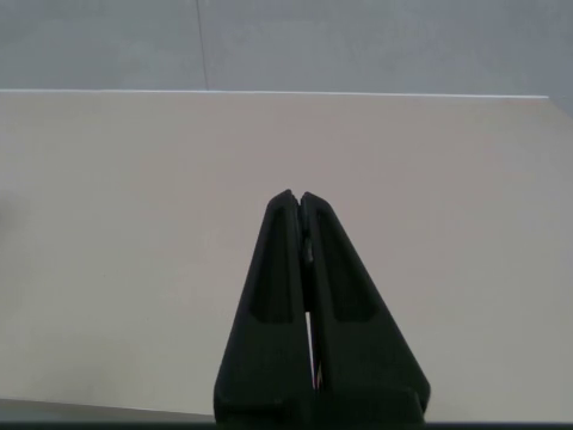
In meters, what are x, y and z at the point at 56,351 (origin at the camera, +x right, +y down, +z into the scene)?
(-0.185, 0.110, 0.303)

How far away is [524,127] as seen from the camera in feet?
1.997

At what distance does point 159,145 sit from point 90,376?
36.0 centimetres

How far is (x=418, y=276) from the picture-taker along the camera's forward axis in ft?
1.208

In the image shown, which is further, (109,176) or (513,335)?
(109,176)

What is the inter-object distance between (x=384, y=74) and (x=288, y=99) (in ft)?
0.602

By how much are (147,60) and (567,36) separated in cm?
73.7

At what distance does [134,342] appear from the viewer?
1.022 ft

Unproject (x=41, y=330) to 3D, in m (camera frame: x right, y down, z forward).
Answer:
(-0.207, 0.097, 0.318)

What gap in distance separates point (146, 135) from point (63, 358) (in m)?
0.376

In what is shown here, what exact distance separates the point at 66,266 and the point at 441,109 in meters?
0.603

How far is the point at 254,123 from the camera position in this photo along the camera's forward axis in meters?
0.622

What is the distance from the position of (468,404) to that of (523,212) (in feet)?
0.807

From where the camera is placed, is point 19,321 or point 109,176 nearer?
point 19,321

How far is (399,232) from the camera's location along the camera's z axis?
41.6 centimetres

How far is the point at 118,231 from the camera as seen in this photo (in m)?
0.421

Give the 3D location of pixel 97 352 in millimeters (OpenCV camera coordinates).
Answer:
(-151, 110, 303)

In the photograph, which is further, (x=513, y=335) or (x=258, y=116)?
(x=258, y=116)

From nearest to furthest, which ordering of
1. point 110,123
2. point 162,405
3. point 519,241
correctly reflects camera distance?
point 162,405
point 519,241
point 110,123

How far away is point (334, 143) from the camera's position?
1.867ft

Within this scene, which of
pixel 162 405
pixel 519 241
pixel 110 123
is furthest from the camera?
pixel 110 123

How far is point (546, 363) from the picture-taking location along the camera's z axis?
0.314 meters

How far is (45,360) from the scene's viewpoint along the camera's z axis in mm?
298
